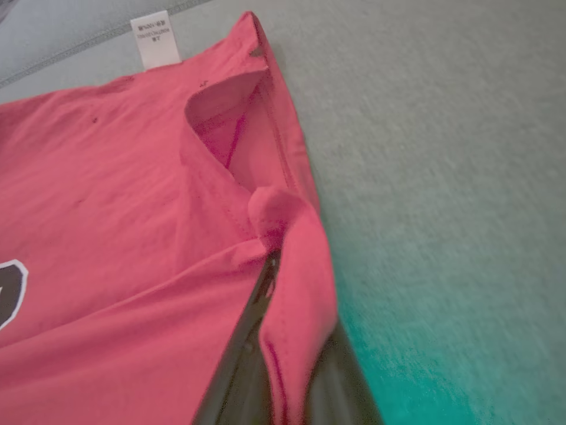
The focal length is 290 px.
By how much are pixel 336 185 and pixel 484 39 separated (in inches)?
5.26

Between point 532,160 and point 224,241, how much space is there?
137mm

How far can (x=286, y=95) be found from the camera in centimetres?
17.3

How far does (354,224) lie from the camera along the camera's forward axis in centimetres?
12.3

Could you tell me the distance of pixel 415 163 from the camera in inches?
5.23

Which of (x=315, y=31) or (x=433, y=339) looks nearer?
(x=433, y=339)

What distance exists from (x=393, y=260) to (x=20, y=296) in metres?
0.171

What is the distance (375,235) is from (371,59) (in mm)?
119

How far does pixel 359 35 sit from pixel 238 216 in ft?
0.508

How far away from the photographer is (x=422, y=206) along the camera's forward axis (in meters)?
0.122

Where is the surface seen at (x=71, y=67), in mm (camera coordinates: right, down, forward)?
(-198, -136, 279)

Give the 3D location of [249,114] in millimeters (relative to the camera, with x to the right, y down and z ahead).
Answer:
(-19, -54, 168)

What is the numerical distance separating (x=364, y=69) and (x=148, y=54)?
150 mm

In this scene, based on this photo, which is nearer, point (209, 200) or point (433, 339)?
point (433, 339)

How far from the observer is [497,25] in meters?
0.177

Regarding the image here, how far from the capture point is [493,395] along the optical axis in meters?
0.085

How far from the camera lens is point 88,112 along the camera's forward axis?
190 mm

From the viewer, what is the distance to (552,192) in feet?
0.375

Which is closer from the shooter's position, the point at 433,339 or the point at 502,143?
the point at 433,339

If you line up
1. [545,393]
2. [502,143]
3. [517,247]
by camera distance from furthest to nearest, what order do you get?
[502,143] → [517,247] → [545,393]

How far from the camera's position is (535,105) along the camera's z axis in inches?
5.42

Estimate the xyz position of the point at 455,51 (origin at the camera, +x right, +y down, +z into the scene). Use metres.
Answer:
(0.099, -0.092, 0.170)

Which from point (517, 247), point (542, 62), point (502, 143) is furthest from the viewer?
point (542, 62)
